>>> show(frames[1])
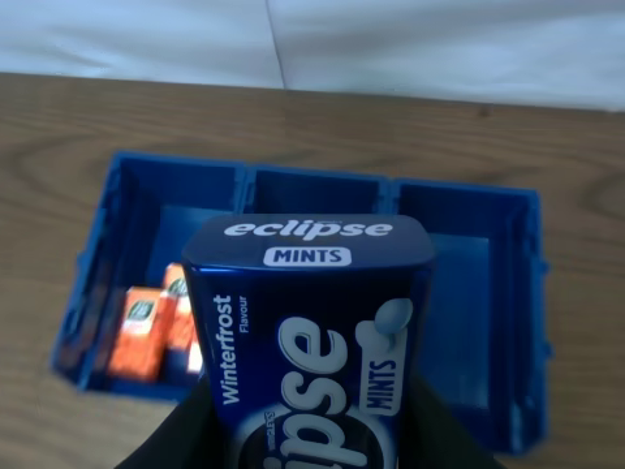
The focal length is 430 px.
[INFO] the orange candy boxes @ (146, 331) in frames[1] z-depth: 31 centimetres
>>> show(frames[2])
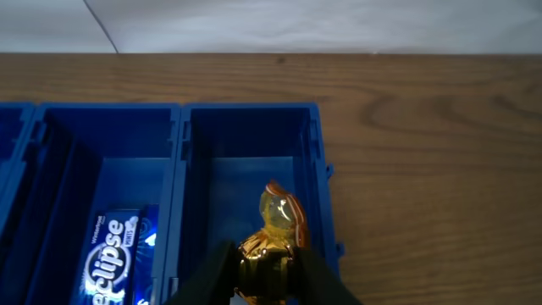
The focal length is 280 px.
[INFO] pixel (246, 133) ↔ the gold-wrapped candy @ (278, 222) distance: 14 centimetres
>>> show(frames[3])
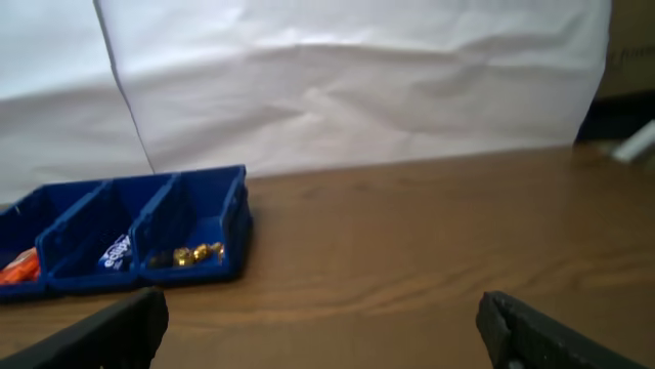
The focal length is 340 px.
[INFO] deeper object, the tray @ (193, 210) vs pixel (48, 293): The tray @ (193, 210)
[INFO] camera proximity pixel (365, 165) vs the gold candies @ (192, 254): The gold candies @ (192, 254)
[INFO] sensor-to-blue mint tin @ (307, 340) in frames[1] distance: 6 centimetres
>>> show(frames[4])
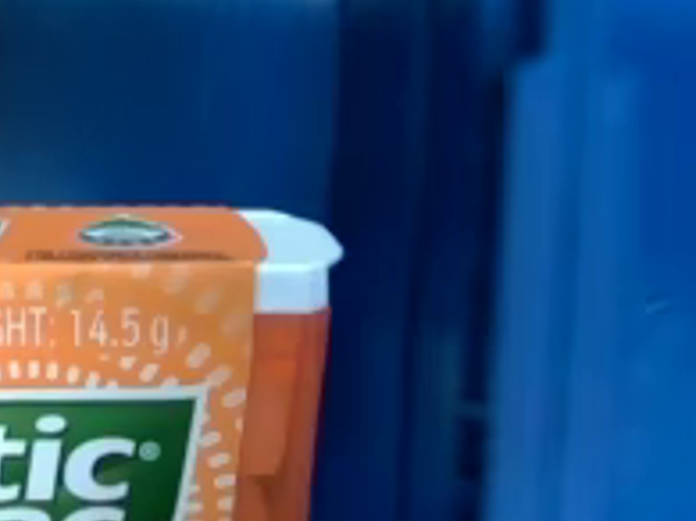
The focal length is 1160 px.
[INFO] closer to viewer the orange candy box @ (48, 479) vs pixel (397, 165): The orange candy box @ (48, 479)
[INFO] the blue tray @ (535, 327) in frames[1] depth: 25 centimetres
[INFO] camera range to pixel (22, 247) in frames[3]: 43 centimetres
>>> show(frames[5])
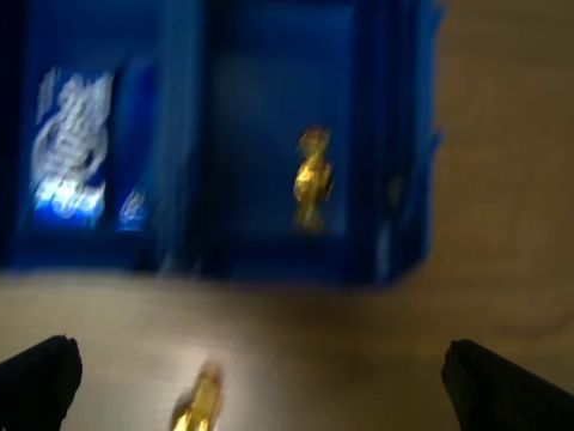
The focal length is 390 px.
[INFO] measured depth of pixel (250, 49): 23 centimetres
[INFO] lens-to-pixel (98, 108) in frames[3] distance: 55 centimetres
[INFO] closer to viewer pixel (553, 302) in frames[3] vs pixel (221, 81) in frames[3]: Pixel (553, 302) in frames[3]
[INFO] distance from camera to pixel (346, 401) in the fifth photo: 23 centimetres
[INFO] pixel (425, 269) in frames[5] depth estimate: 24 centimetres
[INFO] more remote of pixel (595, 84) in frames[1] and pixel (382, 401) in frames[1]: Pixel (595, 84) in frames[1]
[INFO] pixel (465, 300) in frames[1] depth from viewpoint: 33 centimetres
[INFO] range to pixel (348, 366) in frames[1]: 6 centimetres
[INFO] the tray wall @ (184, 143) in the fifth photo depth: 14 centimetres
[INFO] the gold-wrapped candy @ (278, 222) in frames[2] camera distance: 10 centimetres
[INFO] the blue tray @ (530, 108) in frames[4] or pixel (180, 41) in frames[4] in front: The blue tray @ (530, 108) in frames[4]
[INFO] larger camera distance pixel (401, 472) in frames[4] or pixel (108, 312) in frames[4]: Pixel (401, 472) in frames[4]
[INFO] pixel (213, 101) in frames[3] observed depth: 55 centimetres
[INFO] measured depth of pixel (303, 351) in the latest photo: 23 centimetres
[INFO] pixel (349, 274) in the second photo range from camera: 23 centimetres
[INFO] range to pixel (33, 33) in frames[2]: 28 centimetres
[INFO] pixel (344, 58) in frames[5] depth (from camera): 23 centimetres
